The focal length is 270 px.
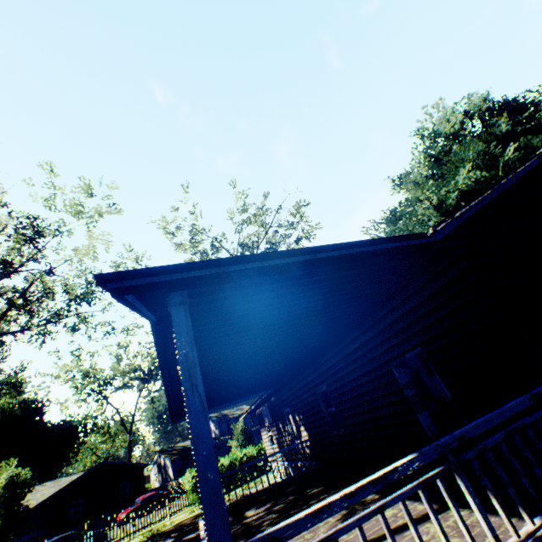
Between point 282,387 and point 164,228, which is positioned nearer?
point 282,387

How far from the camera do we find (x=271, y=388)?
13036 mm

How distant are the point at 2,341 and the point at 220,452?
4758 centimetres

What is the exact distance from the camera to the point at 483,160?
977 inches

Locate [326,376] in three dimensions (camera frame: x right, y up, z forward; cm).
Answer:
(206, -394, 1011)

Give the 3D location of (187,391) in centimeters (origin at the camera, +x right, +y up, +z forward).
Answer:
(-83, -120, 270)

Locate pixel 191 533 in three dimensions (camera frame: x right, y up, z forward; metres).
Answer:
(-3.83, -12.77, 13.15)

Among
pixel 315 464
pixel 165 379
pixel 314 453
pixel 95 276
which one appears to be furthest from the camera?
pixel 314 453

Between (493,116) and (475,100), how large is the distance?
4251 millimetres

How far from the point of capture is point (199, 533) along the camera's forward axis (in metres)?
12.6

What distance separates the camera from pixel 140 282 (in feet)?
8.84

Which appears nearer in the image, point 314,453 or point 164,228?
point 314,453

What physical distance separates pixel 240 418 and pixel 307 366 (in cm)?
1272

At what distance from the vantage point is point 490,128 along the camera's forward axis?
99.2 feet

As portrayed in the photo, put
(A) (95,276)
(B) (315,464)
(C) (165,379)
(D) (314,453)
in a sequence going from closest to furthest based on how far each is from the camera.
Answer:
(A) (95,276)
(C) (165,379)
(B) (315,464)
(D) (314,453)

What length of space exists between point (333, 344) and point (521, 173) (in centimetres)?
658

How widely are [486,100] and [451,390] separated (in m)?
34.0

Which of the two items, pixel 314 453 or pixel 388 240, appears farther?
pixel 314 453

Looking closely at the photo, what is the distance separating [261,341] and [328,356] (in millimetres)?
4608

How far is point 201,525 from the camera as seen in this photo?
338 inches

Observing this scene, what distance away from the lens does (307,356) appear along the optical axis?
9.23m

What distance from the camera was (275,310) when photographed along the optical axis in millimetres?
4779

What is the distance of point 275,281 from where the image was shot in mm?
3863
